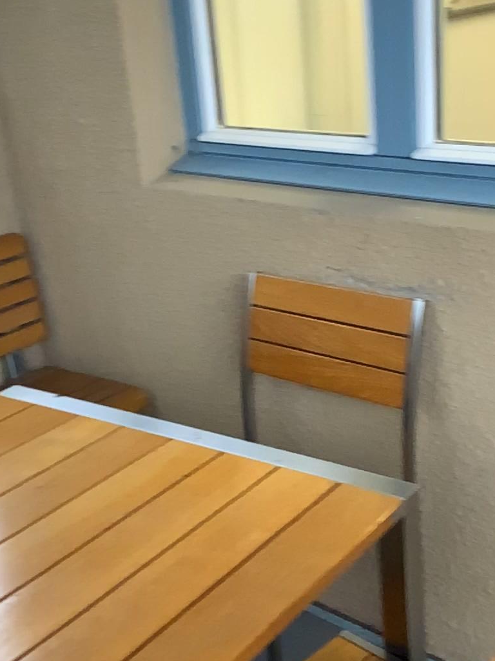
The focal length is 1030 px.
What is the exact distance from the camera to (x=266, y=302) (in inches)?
85.5

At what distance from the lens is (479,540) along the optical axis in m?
2.09

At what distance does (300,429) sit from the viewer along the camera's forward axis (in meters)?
2.31

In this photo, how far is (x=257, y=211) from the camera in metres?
2.24

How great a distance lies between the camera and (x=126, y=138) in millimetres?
2447

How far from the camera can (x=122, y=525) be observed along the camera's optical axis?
1480 millimetres

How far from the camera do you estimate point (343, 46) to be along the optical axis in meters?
3.12

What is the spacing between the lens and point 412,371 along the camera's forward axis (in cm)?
205

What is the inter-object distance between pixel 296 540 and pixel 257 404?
97 centimetres

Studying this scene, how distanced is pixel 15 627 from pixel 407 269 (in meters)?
1.06

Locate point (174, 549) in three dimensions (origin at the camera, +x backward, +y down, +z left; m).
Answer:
(-1.40, 0.30, 0.10)

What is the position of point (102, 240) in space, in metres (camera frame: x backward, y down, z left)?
(-2.64, -0.23, 0.37)

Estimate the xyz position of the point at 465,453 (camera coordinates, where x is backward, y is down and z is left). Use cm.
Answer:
(-203, 24, -43)

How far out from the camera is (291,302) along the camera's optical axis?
2126 mm
